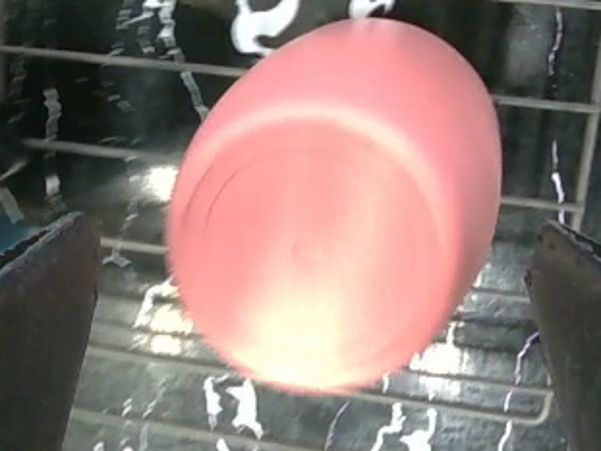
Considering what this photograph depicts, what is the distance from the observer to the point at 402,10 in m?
0.239

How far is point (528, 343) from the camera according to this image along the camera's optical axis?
26.5 cm

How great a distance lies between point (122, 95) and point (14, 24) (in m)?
0.047

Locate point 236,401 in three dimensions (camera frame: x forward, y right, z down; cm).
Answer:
(29.2, -2.4, 6.5)

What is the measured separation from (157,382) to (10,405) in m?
0.186

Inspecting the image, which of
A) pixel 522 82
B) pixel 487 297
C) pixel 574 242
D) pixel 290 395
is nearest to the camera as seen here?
pixel 574 242

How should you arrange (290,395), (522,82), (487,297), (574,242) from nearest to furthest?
1. (574,242)
2. (522,82)
3. (487,297)
4. (290,395)

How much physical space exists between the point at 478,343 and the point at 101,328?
14.0 cm

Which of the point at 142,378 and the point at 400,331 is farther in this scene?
the point at 142,378

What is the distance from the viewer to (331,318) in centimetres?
13.1

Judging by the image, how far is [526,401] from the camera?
0.271 m

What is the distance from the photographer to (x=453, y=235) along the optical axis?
126 millimetres

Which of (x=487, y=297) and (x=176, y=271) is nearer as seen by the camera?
(x=176, y=271)

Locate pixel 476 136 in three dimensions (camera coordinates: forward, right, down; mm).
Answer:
(155, 36, -18)

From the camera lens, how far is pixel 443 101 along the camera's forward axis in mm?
146

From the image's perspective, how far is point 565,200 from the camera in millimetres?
248

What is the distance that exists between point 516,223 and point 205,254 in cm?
15.0

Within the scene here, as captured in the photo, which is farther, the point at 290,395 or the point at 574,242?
the point at 290,395

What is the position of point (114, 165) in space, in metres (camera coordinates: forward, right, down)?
(0.273, -0.067, -0.022)

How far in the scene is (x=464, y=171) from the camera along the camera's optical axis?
13.6 cm

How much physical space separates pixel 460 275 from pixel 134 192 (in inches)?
6.65

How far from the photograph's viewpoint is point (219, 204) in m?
0.130

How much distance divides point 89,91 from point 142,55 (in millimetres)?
24
